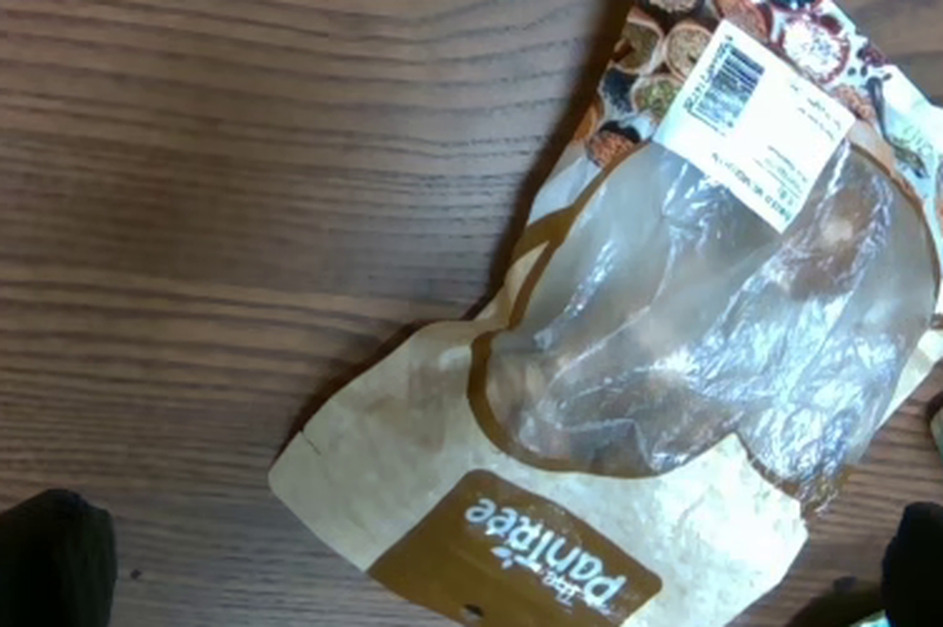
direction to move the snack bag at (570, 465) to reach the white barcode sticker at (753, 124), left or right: right
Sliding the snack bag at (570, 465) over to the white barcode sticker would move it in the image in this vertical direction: up.
